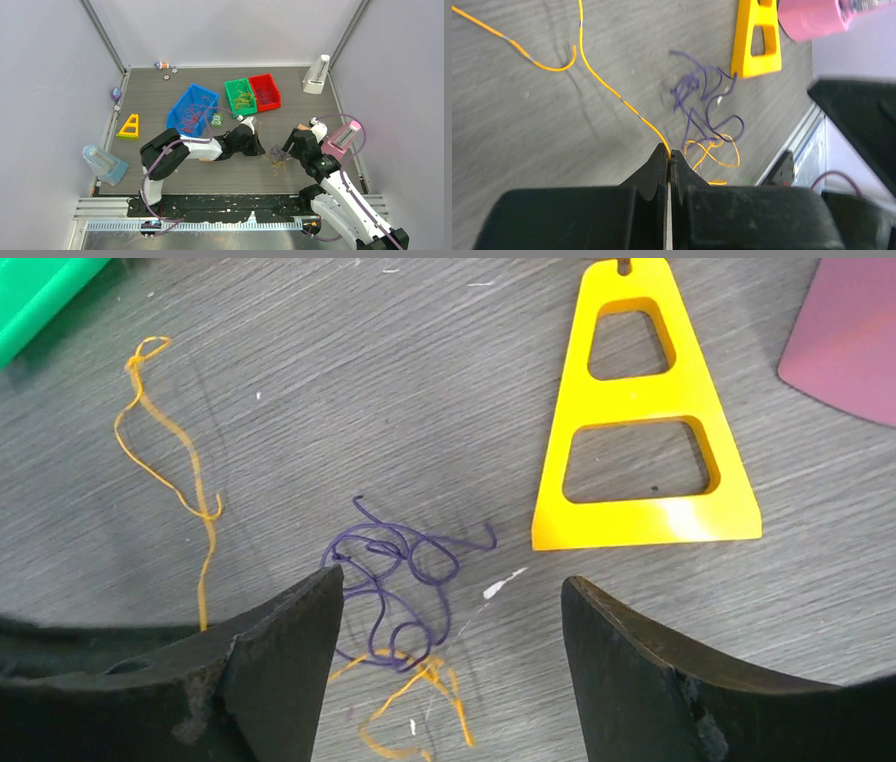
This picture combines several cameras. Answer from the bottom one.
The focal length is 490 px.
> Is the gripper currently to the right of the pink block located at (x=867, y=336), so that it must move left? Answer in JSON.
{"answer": false}
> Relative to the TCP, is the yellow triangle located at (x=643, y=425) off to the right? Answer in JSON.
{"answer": true}
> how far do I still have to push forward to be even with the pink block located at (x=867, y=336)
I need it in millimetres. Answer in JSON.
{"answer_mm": 70}
